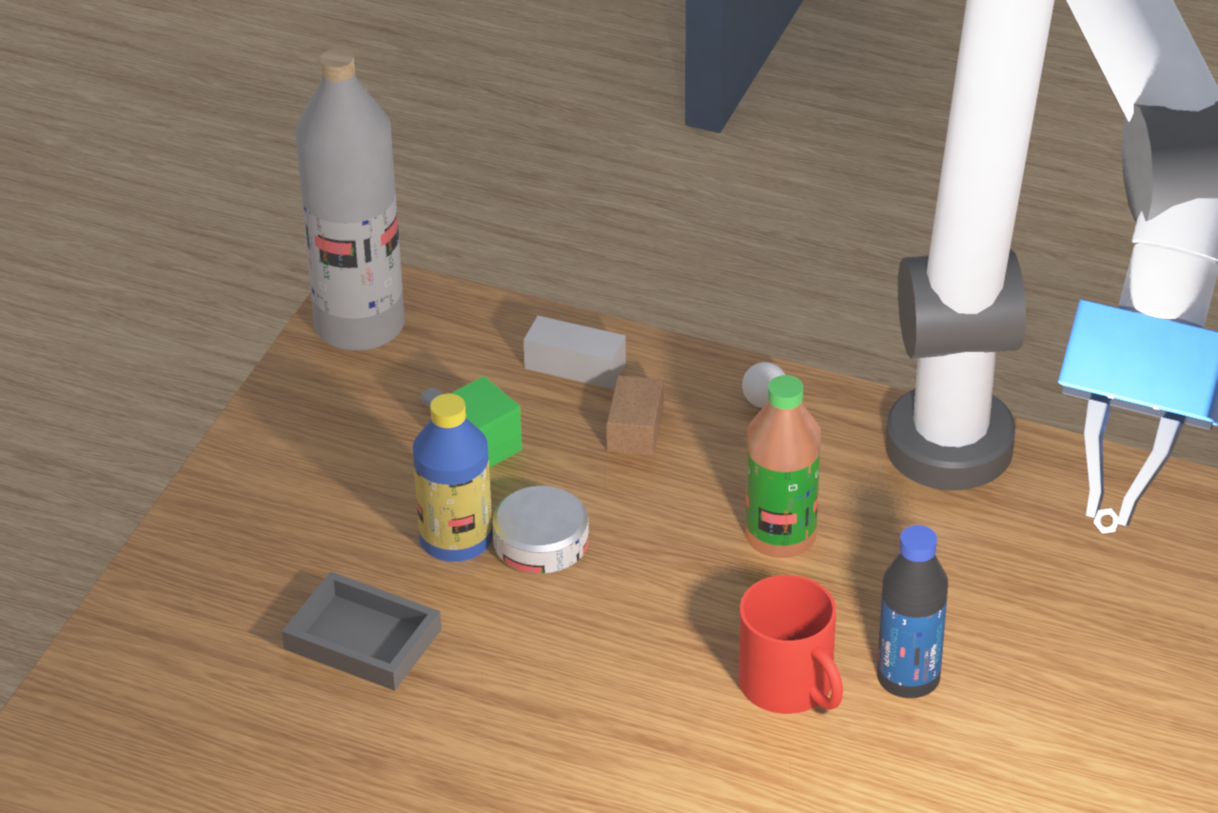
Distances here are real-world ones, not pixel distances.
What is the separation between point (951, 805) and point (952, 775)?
0.033 meters

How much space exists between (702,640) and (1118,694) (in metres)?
0.358

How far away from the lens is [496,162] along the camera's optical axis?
14.349 feet

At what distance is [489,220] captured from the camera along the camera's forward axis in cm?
427.7

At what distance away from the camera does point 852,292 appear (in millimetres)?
4153

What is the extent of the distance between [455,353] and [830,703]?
0.595m

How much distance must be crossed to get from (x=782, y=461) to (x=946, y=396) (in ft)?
0.614

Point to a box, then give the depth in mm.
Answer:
[635, 415], 2901 mm

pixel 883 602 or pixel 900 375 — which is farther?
pixel 900 375

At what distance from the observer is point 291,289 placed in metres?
4.172

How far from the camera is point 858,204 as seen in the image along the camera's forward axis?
4.294 metres

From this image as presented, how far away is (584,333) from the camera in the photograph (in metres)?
2.989

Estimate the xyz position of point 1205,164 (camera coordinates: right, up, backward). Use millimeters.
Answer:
(427, 173, -2260)

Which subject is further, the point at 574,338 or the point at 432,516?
the point at 574,338

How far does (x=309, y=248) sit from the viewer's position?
297.7 cm

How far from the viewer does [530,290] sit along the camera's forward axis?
416.4 centimetres

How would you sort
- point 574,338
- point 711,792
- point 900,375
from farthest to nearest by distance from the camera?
point 900,375 > point 574,338 > point 711,792

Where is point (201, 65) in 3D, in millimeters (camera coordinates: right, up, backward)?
(-588, 492, -4554)
